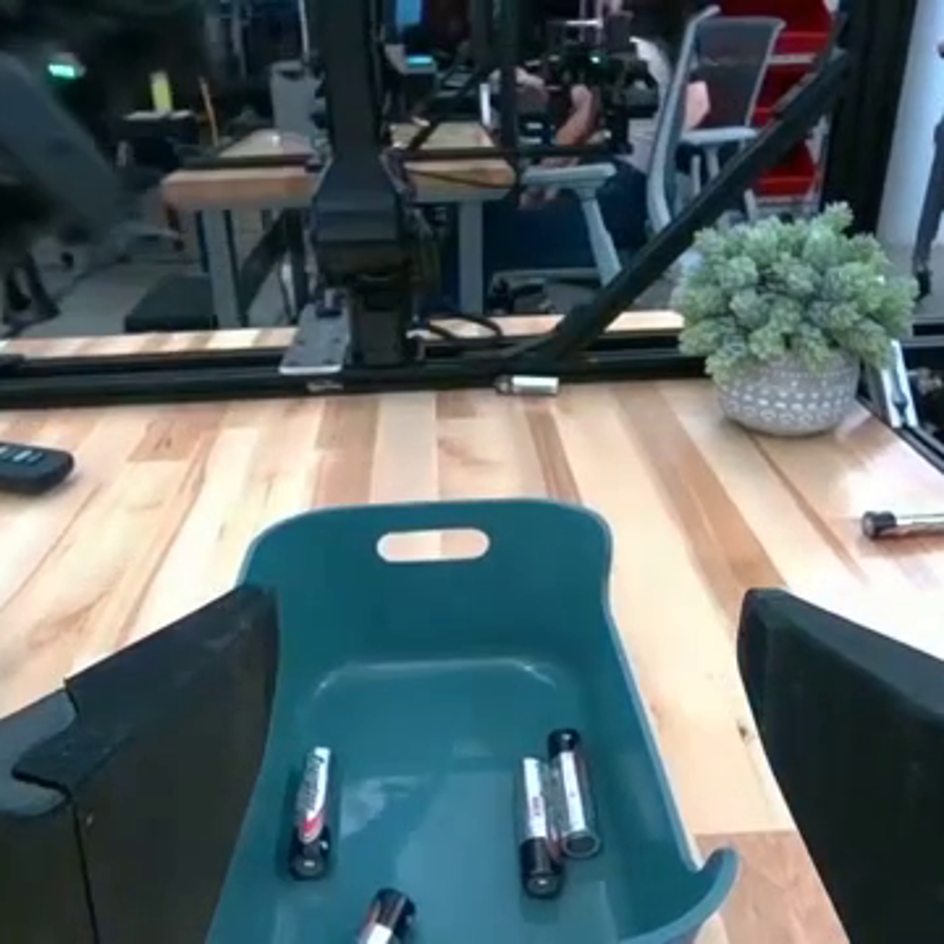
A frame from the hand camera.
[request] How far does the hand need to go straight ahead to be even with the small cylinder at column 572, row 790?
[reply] around 6.0 inches
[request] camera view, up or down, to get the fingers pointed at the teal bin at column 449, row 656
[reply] down
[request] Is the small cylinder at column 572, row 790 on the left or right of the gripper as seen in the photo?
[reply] right
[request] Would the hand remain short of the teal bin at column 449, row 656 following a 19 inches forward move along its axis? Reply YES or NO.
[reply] NO
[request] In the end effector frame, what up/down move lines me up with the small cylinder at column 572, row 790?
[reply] 6.1 inches down
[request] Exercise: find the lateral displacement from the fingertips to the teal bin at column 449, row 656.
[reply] 0.2 inches left
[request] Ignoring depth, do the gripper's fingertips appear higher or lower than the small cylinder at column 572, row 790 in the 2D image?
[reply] higher
